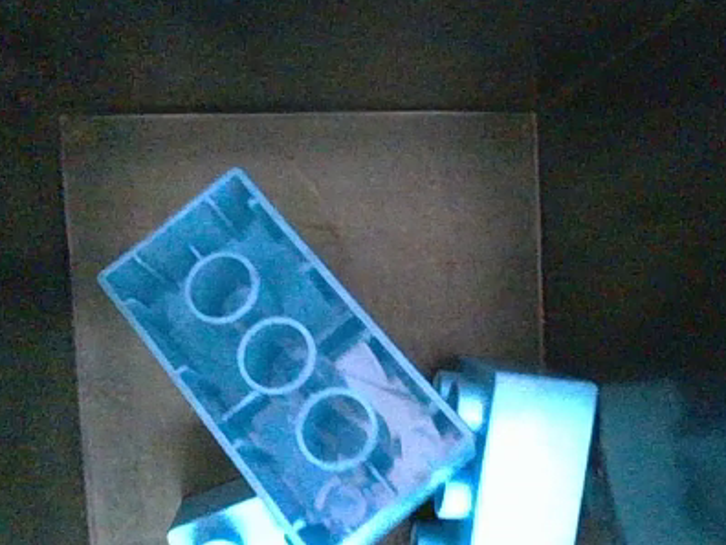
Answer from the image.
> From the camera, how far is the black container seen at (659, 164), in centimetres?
10.9 centimetres
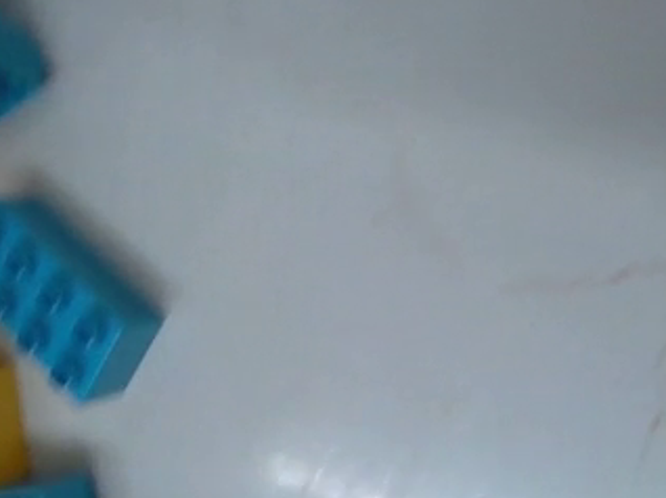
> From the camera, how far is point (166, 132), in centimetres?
24.5 centimetres
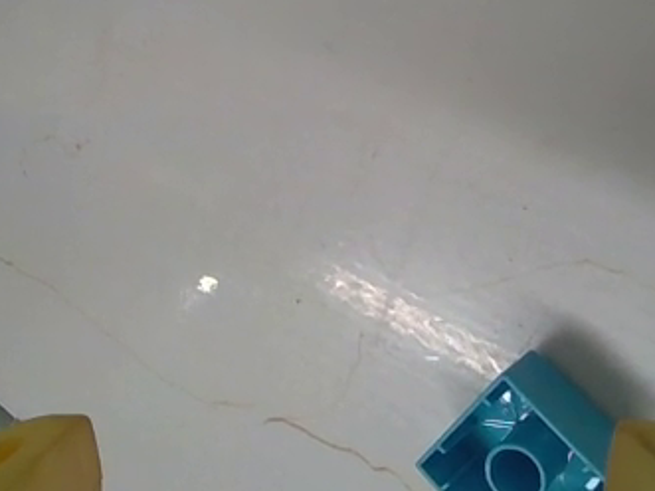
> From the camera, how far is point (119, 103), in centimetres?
24.0 centimetres
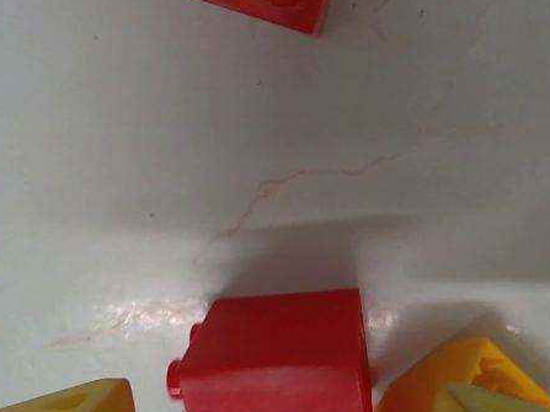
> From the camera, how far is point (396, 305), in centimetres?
12.0 centimetres
